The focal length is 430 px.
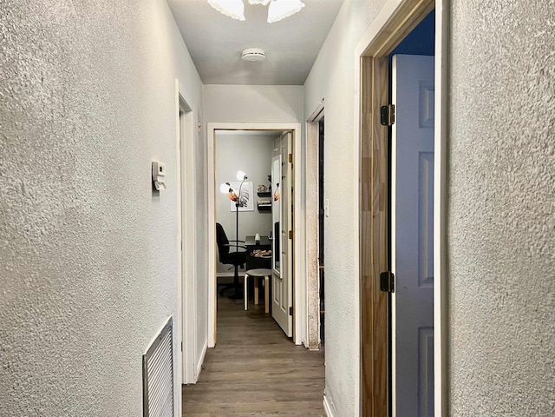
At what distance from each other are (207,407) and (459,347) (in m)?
2.24

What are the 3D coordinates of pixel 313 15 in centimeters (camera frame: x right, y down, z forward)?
(20, -110, 243)

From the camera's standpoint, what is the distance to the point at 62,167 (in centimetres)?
95

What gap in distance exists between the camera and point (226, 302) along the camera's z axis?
564cm

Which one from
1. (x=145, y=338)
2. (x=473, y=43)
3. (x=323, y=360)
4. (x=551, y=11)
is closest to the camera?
(x=551, y=11)

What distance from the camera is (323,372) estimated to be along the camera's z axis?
3389mm

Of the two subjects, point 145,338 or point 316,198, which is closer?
point 145,338

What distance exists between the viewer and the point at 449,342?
107 cm

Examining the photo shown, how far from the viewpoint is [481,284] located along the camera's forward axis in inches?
36.2

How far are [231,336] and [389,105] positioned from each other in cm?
303

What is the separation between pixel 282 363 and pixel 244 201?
372 cm

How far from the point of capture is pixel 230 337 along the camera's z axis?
4219mm

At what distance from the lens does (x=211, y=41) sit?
9.29ft

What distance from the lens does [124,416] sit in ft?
4.69

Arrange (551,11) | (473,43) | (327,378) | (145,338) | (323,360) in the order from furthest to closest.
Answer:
(323,360)
(327,378)
(145,338)
(473,43)
(551,11)

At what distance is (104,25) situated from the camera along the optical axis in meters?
1.25

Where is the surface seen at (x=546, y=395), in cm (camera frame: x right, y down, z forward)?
(45, 31, 72)

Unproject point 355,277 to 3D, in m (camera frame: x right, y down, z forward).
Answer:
(0.37, 0.33, 2.02)

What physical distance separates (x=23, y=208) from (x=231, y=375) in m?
2.85

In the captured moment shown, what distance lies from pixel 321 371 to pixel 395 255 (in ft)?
5.97

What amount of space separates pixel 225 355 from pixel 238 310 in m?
1.48

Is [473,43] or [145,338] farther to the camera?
[145,338]

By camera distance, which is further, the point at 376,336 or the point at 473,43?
the point at 376,336
